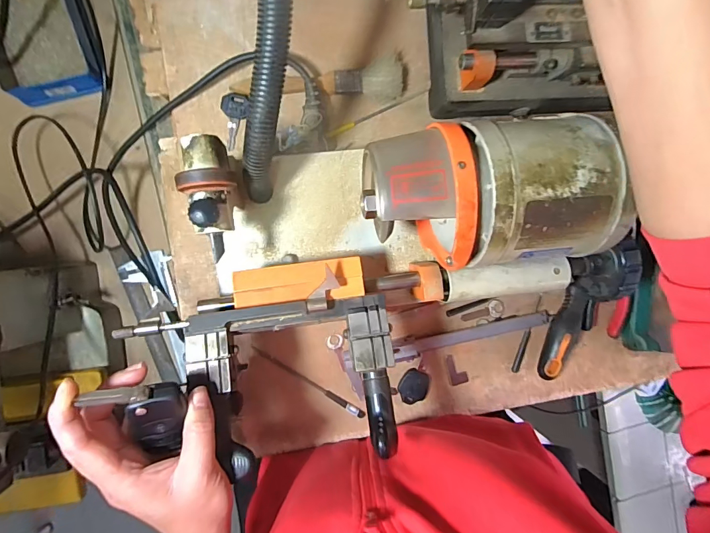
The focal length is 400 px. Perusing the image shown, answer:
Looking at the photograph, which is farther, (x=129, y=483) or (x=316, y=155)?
(x=316, y=155)

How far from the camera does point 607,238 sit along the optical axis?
0.280 meters

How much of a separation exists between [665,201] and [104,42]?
1.902 ft

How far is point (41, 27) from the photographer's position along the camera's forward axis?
48.1 centimetres

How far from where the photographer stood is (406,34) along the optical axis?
411 mm

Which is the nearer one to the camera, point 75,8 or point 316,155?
point 316,155

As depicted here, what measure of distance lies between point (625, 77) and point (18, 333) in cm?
50.0

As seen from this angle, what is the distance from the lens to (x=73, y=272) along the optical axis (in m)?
0.486

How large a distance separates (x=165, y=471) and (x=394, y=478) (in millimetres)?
157

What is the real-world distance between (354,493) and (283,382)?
156 millimetres

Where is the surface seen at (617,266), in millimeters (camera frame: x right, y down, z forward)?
(220, 0, 337)

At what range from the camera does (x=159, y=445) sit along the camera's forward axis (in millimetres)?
265

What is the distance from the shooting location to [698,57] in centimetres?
16.6

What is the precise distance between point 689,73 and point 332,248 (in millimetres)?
265

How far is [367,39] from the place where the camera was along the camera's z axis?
41.0 cm

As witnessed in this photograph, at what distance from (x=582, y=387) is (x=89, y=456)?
47.4 centimetres

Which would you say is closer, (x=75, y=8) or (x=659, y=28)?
(x=659, y=28)

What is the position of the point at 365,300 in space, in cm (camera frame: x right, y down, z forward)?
(0.8, 2.6, 31.2)

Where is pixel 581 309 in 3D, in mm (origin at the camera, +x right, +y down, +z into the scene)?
(245, 47, 434)

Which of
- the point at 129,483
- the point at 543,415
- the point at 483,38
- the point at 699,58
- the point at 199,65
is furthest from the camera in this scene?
the point at 543,415

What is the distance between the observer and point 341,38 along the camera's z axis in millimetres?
407

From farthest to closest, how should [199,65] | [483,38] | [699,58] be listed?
[199,65] → [483,38] → [699,58]

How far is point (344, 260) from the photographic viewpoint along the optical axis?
12.45 inches
